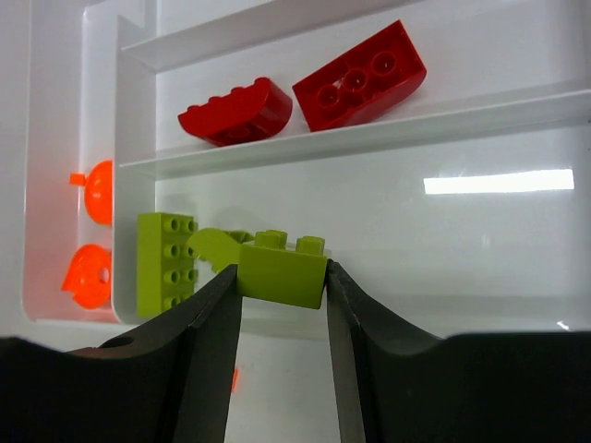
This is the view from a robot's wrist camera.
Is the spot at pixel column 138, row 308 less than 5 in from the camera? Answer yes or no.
no
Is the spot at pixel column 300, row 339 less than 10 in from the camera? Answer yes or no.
yes
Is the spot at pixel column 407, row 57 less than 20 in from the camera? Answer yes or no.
yes
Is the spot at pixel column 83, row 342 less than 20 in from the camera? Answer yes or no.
yes
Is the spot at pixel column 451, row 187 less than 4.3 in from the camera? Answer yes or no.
no
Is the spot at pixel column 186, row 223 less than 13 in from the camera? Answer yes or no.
yes
